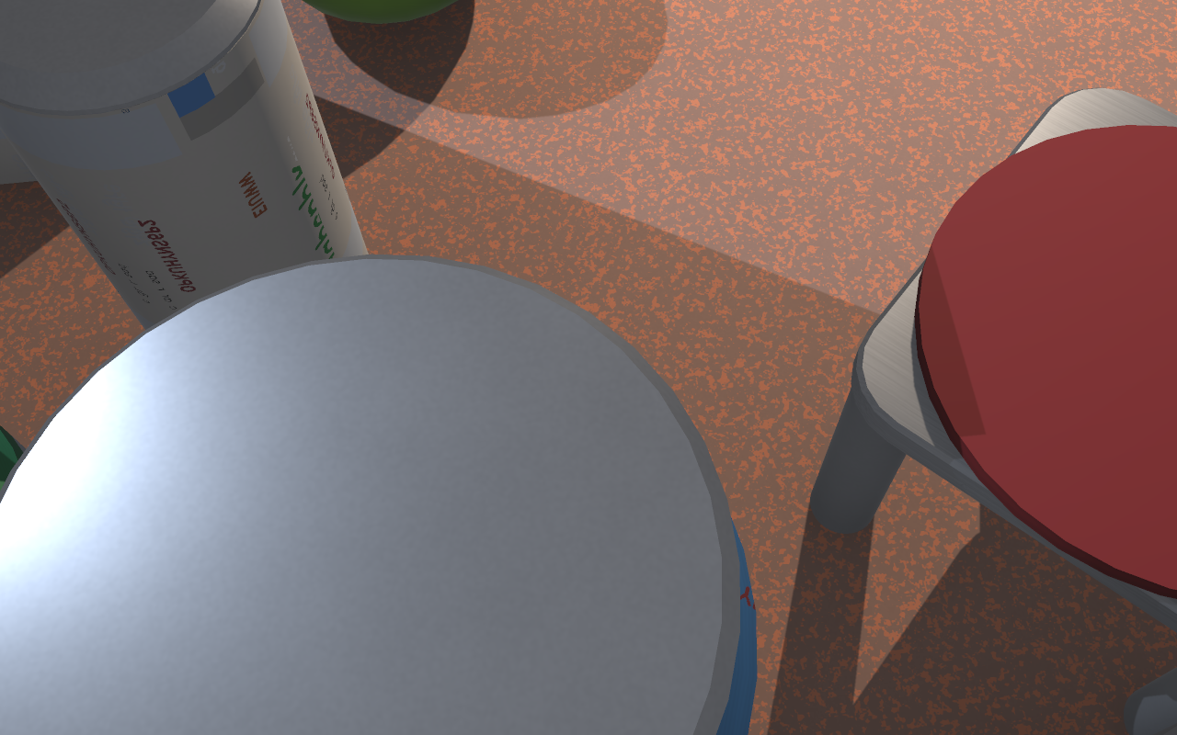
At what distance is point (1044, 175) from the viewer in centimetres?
24.0

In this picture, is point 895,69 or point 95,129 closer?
point 95,129

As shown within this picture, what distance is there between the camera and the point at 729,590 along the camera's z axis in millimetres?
116

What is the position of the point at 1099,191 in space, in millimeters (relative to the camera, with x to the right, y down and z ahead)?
(105, -36, 237)

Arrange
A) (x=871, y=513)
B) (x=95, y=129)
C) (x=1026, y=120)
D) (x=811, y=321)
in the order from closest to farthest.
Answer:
(x=95, y=129) < (x=871, y=513) < (x=811, y=321) < (x=1026, y=120)

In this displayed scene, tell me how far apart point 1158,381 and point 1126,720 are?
0.09m

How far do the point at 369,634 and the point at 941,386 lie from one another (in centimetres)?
13.7

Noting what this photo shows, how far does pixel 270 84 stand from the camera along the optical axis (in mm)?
199

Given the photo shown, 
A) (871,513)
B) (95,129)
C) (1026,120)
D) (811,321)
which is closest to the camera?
(95,129)

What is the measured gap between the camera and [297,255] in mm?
231

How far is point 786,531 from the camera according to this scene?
0.28m

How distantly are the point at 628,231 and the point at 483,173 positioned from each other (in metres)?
0.05

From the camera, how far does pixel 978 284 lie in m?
0.23

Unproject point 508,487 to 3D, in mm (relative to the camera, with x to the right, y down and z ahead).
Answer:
(-8, 13, 122)

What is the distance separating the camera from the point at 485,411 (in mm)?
126

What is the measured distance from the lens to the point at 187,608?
0.12 meters

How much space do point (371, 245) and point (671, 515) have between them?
0.22 metres

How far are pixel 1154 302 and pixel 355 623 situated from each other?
0.18m

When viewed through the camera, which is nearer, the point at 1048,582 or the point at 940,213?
the point at 1048,582

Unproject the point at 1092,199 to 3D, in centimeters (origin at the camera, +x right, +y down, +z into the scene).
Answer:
(10.3, -3.4, 23.7)

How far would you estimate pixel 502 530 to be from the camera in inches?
4.70
